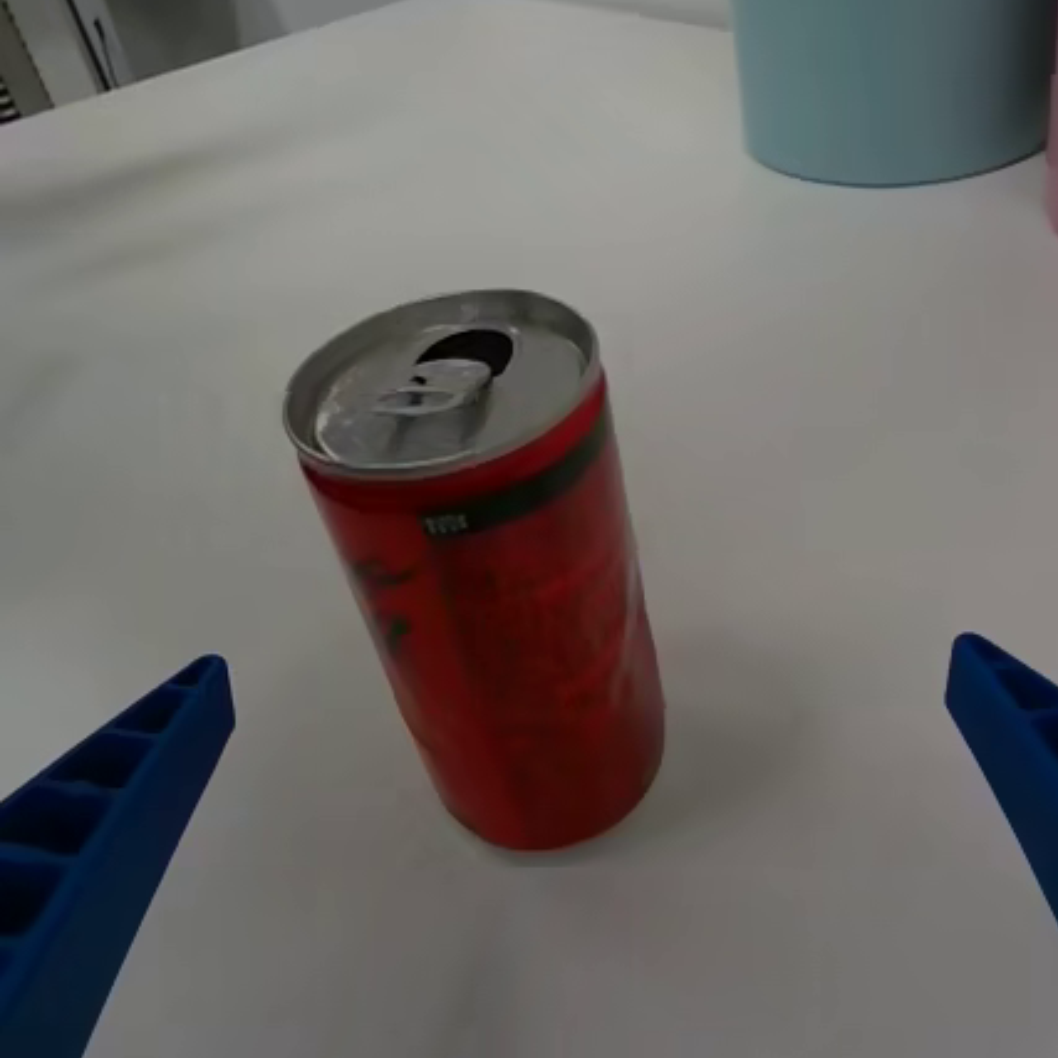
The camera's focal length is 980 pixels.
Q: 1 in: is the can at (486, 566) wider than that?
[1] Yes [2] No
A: 1
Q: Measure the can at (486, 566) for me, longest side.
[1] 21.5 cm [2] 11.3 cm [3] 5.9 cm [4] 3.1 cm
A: 2
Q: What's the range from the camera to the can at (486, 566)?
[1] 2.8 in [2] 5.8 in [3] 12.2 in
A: 2
